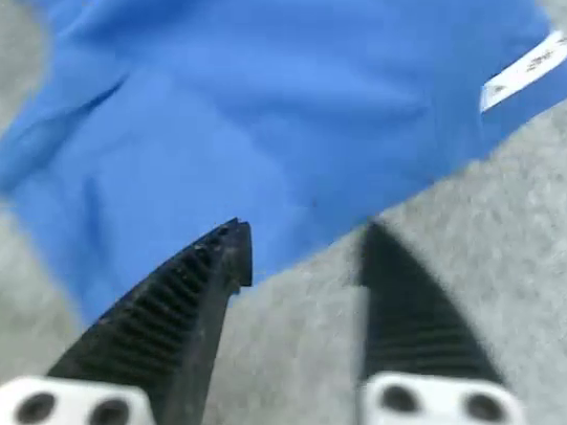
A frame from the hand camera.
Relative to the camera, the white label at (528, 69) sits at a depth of 22.0 cm.
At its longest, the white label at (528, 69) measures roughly 5.1 cm.
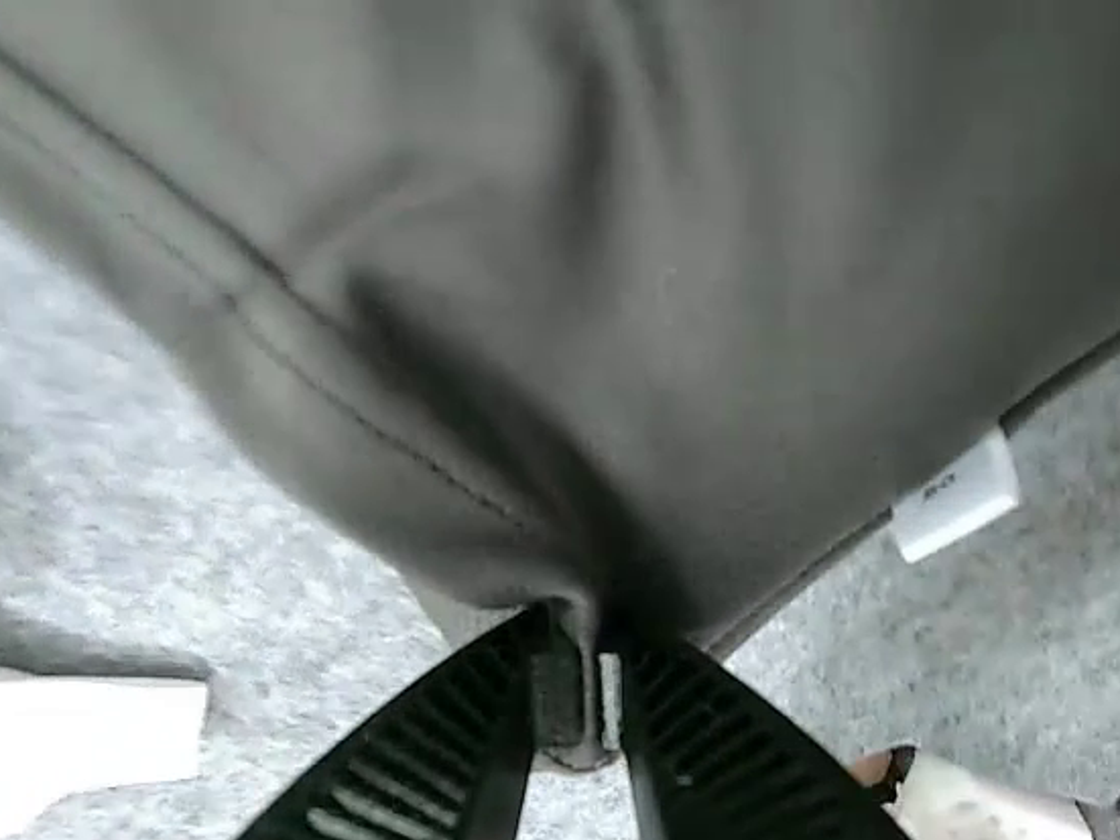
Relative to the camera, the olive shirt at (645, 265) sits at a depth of 15.1 cm.
